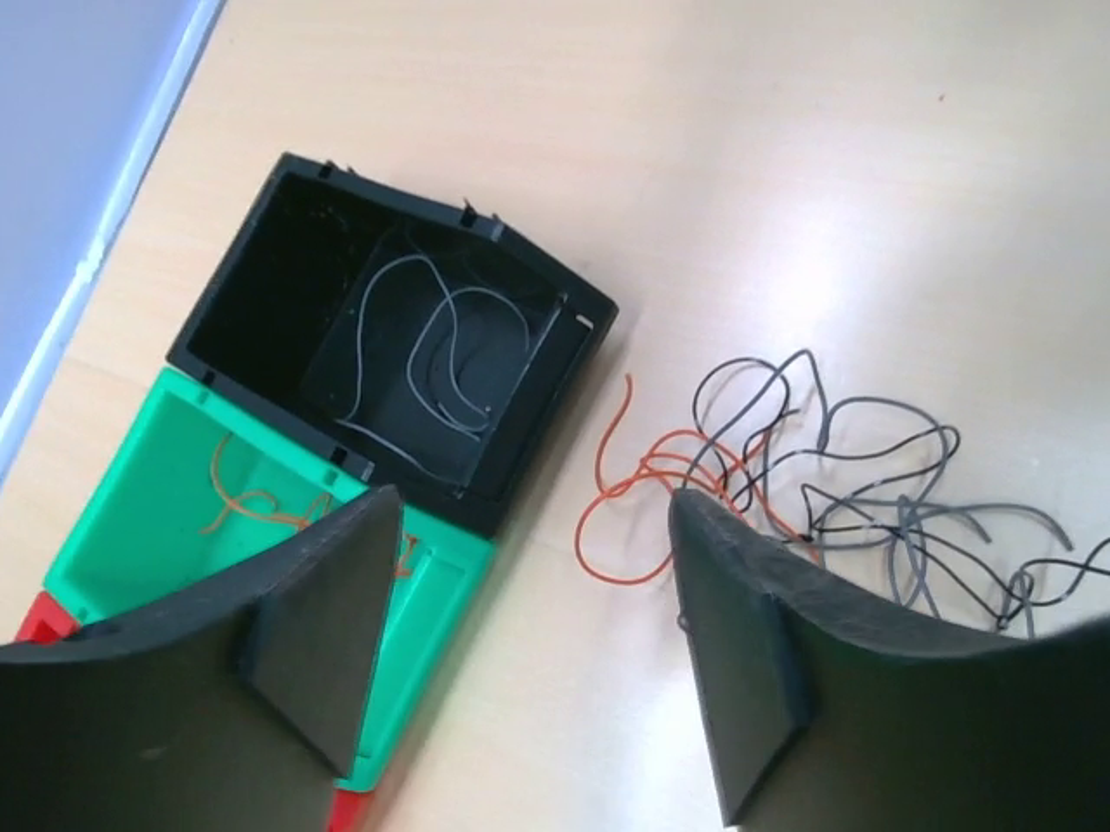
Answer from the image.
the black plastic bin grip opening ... 11.9 cm
